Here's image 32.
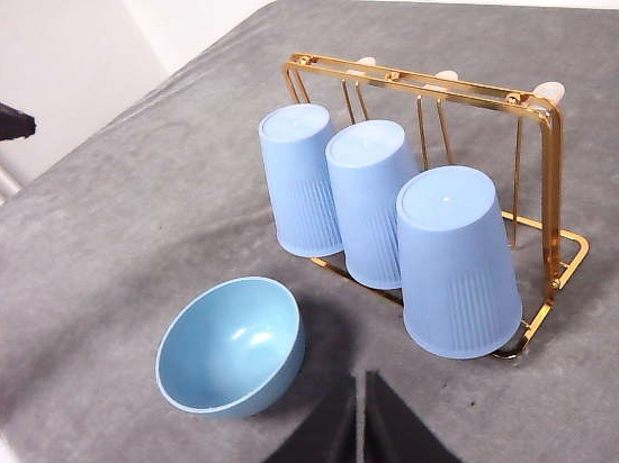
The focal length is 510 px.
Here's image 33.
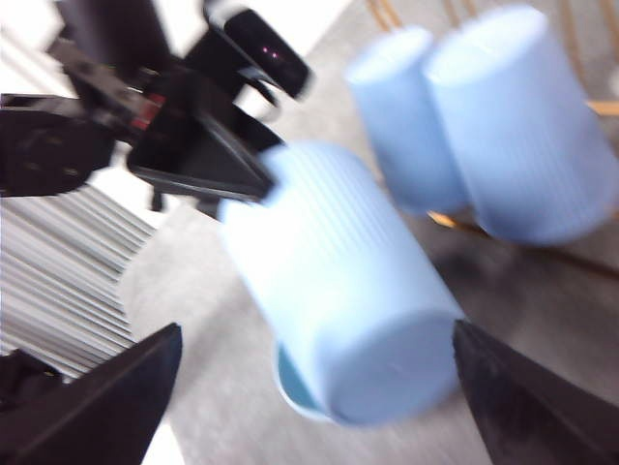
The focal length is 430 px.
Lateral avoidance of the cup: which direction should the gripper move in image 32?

Left.

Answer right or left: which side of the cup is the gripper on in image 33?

Left.

